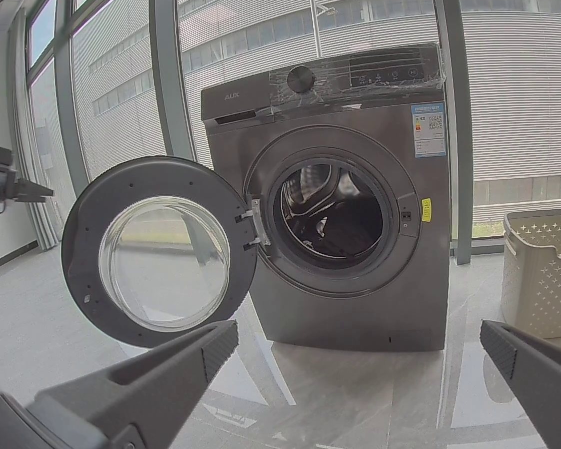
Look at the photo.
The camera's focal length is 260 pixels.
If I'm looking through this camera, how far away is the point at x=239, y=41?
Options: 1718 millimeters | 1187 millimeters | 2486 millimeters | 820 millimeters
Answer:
1187 millimeters
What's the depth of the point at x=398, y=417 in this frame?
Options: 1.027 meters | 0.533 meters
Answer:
0.533 meters
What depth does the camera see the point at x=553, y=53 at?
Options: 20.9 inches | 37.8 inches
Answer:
20.9 inches
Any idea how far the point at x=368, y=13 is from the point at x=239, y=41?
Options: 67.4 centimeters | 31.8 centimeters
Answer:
67.4 centimeters
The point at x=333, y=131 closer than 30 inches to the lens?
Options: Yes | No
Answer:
Yes
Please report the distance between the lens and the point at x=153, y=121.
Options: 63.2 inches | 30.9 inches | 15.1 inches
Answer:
63.2 inches
